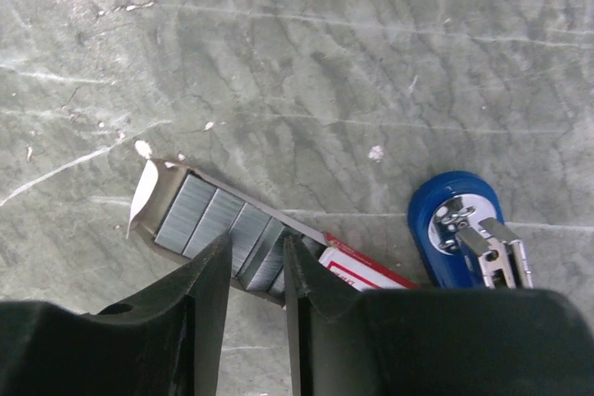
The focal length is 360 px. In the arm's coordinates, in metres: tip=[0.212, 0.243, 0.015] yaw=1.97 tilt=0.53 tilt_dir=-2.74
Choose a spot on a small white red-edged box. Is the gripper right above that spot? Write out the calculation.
Small white red-edged box: at (355, 268)
Where the gripper would land: (258, 234)
Error right in the image ≈ 0.044 m
Error up in the image ≈ -0.015 m
Image right, in the arm's axes = (cos(yaw), sin(yaw)) = (cos(1.97), sin(1.97)) = (-0.389, 0.921)
Image up, in the arm's axes = (-sin(yaw), cos(yaw)) = (-0.921, -0.389)
Move = error right × image right + error up × image up = 0.044 × (-0.389, 0.921) + (-0.015) × (-0.921, -0.389) = (-0.003, 0.046) m
New position = tip + move = (0.212, 0.243) + (-0.003, 0.046) = (0.209, 0.289) m
Distance to move = √((-0.003)² + 0.046²) = 0.046 m
Lined up (within 0.02 m)? 0.046 ≥ 0.02, so no
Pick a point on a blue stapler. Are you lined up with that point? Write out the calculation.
Blue stapler: at (472, 249)
Where the gripper would land: (258, 234)
Error right in the image ≈ 0.081 m
Error up in the image ≈ 0.005 m (as if seen from straight overhead; perspective puts the point's pixel below the landing spot)
Image right, in the arm's axes = (cos(yaw), sin(yaw)) = (cos(1.97), sin(1.97)) = (-0.389, 0.921)
Image up, in the arm's axes = (-sin(yaw), cos(yaw)) = (-0.921, -0.389)
Move = error right × image right + error up × image up = 0.081 × (-0.389, 0.921) + 0.005 × (-0.921, -0.389) = (-0.036, 0.073) m
New position = tip + move = (0.212, 0.243) + (-0.036, 0.073) = (0.176, 0.316) m
Distance to move = √((-0.036)² + 0.073²) = 0.081 m
Lined up (within 0.02 m)? 0.081 ≥ 0.02, so no
